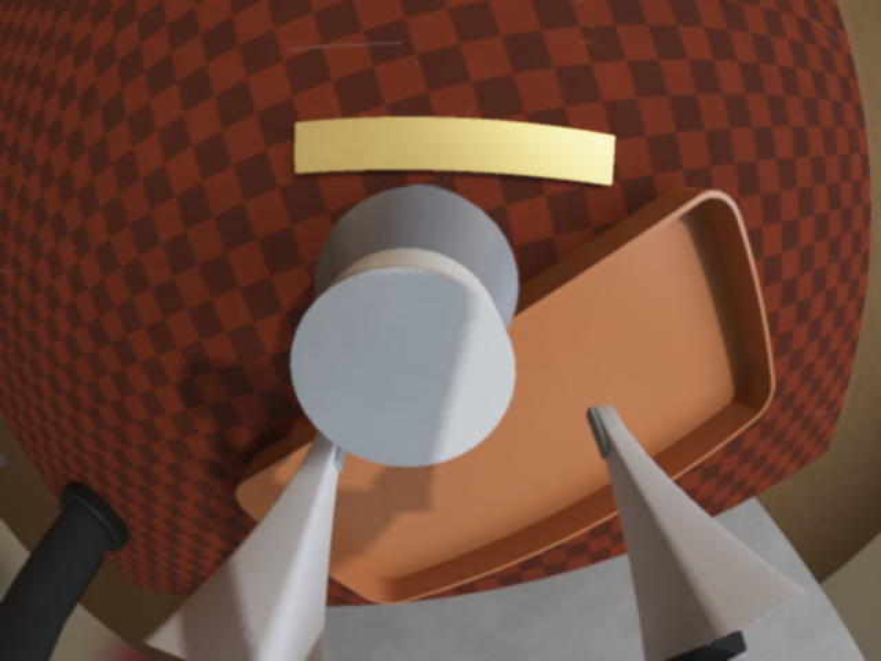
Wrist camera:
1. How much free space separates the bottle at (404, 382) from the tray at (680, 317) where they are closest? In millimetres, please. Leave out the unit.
22
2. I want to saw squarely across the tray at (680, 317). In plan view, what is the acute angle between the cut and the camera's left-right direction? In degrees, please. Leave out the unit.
57
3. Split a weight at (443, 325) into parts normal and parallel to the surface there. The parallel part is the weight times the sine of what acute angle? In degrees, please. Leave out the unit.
0
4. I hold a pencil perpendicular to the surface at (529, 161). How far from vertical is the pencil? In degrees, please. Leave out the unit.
0
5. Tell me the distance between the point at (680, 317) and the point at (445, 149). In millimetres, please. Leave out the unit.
153
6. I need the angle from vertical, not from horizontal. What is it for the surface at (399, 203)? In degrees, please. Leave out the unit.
22
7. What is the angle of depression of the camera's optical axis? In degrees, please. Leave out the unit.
68
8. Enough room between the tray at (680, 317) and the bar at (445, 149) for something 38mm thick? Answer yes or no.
no
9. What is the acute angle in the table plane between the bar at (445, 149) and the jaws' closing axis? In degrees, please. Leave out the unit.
3
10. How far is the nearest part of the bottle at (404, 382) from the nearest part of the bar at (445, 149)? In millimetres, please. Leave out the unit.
6
